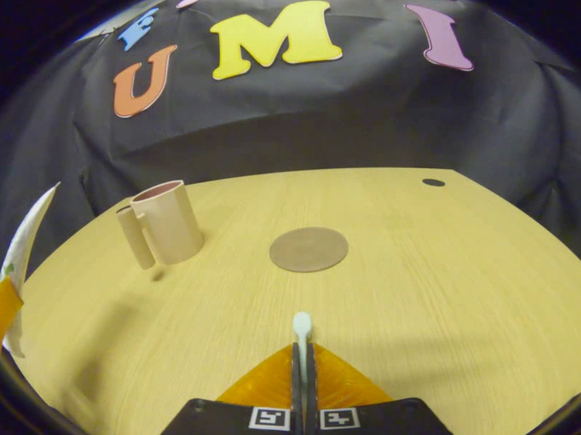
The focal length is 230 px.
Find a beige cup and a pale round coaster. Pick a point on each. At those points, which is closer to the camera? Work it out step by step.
Beige cup: at (157, 221), depth ≈ 23.3 cm
Pale round coaster: at (308, 250), depth ≈ 27.2 cm
Compare the depths: 23.3 < 27.2
Closer to the camera: beige cup
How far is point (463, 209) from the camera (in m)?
0.340
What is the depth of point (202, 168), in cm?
61.8
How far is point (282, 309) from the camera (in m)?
0.196
